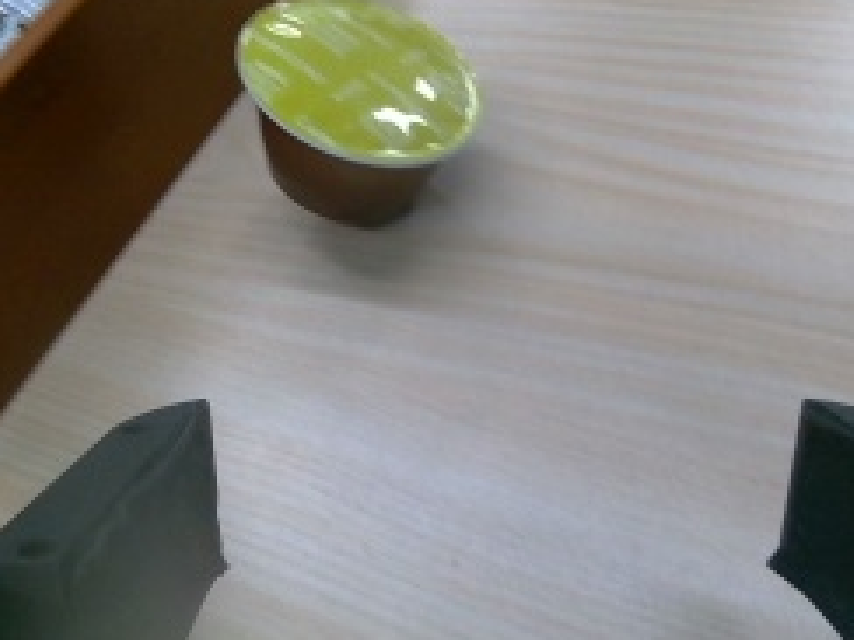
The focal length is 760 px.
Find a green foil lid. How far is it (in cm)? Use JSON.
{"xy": [358, 78], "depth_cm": 15.8}
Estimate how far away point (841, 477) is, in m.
0.09
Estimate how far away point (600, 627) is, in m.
0.13
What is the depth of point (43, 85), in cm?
16.0
